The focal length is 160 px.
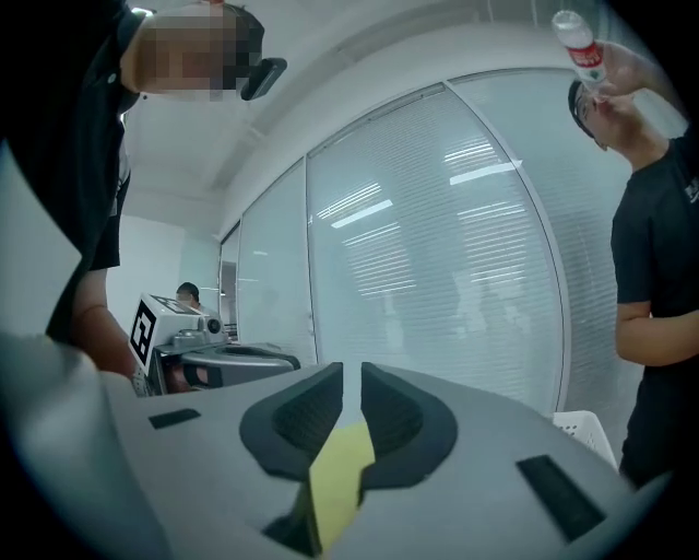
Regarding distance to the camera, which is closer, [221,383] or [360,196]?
[221,383]

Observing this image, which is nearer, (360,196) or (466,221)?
(466,221)

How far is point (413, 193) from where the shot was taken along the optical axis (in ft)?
2.11

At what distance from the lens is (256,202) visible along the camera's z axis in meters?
1.45

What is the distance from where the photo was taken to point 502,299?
0.45 metres

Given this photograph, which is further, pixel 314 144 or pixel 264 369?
pixel 314 144

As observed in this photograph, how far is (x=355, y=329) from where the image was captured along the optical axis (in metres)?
0.76

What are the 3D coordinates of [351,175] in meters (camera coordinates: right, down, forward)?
(-0.001, -0.591, 0.834)

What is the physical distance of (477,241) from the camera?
0.50 m

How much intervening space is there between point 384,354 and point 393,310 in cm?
20.3

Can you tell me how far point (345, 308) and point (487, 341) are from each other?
0.62 meters

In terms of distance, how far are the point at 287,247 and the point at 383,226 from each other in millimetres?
681

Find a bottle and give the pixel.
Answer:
(576, 43)

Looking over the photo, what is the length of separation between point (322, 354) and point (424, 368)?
53.3 centimetres

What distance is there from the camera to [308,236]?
0.97 m

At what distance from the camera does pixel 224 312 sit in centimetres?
189.5

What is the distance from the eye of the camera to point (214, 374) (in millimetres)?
104

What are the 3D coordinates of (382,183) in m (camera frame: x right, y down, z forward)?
(0.153, -0.474, 0.726)
